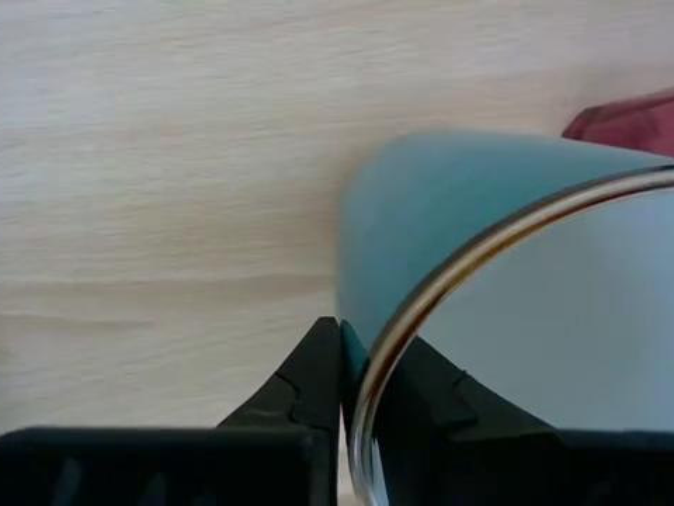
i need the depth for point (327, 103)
The depth is 7 in.
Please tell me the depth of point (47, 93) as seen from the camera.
I'd estimate 6 in.
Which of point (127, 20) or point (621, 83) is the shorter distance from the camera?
Closer: point (127, 20)
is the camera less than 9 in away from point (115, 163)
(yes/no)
yes
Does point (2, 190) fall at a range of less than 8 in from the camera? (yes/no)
yes
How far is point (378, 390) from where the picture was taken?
About 3 in.
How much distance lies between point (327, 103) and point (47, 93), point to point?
roughly 4 in
